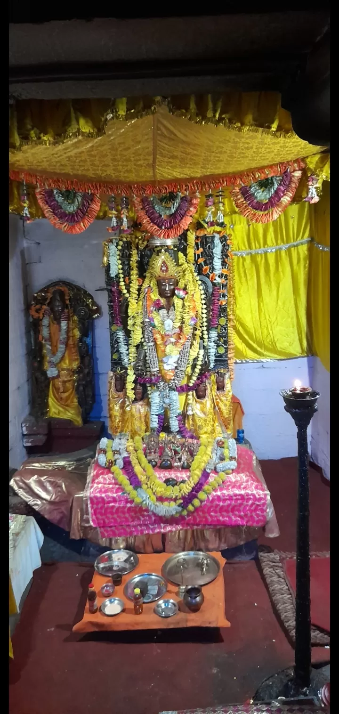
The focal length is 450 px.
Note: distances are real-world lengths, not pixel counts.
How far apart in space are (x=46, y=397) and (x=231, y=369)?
6.74 ft

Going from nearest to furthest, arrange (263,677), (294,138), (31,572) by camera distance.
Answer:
(294,138) < (263,677) < (31,572)

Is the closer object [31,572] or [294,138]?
[294,138]

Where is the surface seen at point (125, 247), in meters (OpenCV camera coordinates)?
(-0.41, -1.02, 4.21)

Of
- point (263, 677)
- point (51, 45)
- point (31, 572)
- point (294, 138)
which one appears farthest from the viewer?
point (31, 572)

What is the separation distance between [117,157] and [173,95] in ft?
4.01

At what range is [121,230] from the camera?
4277mm

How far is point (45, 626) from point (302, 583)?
181 centimetres

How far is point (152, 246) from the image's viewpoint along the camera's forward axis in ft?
13.6

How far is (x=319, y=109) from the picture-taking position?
3.37 ft

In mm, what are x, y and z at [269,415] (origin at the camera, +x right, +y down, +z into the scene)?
(1179, 689, 5352)

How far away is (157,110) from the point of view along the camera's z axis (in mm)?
1550

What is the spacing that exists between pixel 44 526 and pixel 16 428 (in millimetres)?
1075

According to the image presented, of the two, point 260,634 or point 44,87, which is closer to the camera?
point 44,87

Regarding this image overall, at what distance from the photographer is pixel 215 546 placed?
3.59m

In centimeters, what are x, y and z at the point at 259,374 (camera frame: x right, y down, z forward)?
(107, 21, 534)

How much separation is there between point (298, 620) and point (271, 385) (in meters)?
3.24

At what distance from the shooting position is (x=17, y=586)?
299 centimetres

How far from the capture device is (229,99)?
4.65ft

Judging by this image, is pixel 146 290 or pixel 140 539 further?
pixel 146 290

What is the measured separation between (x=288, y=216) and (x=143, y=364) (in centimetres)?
236

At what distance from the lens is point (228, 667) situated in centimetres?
268

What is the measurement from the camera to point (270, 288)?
204 inches
